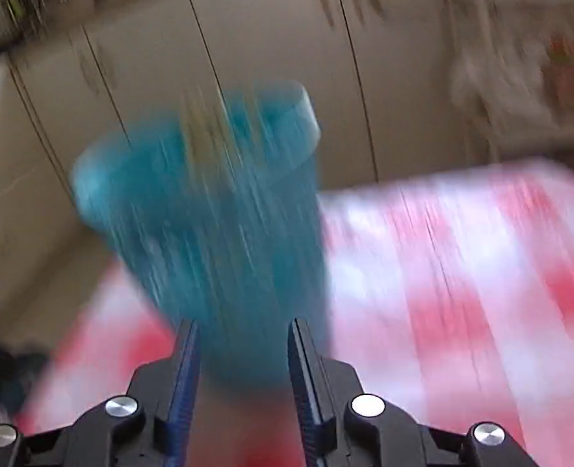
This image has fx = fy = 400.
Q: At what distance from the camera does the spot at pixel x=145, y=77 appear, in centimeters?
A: 106.0 centimeters
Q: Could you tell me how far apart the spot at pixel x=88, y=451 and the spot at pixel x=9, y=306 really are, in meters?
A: 1.392 meters
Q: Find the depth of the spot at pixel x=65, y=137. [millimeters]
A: 1253 millimeters
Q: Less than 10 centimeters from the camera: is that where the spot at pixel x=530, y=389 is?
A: no
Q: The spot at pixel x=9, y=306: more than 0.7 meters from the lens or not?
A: yes
